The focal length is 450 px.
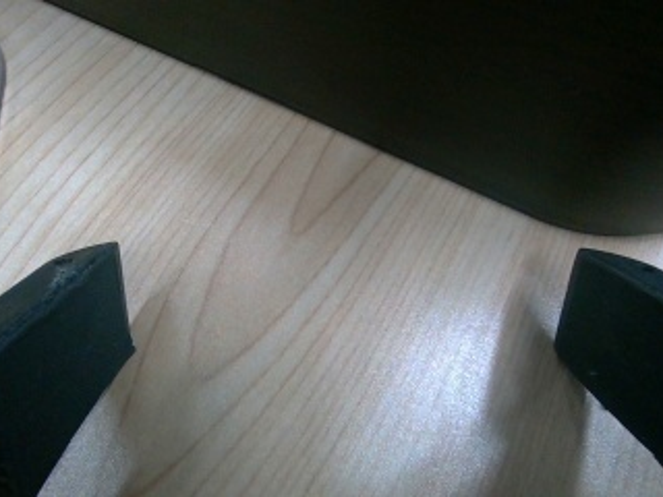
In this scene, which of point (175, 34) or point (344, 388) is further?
point (175, 34)

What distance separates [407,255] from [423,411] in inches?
1.34

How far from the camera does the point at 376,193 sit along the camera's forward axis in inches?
4.42

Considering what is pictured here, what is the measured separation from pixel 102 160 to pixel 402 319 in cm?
8.4

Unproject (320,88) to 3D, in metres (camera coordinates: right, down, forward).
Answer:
(-0.003, -0.039, 0.108)

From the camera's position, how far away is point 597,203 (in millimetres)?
100

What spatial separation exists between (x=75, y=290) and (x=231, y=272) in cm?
3.8

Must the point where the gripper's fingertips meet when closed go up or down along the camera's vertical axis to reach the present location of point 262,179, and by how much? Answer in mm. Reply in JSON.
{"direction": "up", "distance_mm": 25}

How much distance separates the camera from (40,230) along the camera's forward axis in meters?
0.102

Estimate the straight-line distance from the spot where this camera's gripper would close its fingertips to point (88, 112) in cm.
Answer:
8.1

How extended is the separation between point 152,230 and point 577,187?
0.094m

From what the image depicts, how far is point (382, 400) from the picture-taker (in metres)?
0.091

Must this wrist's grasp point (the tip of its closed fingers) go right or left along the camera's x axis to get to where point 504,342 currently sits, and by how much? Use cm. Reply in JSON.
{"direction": "right", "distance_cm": 3.5}

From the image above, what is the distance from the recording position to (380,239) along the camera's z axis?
4.21 inches

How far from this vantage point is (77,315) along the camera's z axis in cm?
6.7

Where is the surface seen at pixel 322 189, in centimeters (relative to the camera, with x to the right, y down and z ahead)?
(-0.3, -1.5, 11.2)

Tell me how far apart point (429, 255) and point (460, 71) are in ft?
0.132

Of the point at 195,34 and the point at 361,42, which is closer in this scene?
the point at 361,42

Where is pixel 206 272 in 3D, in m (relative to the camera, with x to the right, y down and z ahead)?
(-0.029, 0.005, 0.100)

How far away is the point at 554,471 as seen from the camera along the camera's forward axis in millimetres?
88

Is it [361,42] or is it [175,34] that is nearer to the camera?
[361,42]

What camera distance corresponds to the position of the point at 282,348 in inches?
3.71

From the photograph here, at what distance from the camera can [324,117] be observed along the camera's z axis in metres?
0.117

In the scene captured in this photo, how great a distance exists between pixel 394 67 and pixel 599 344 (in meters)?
0.064

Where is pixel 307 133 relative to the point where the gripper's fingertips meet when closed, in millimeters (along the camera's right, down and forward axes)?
(-8, -38, 5)
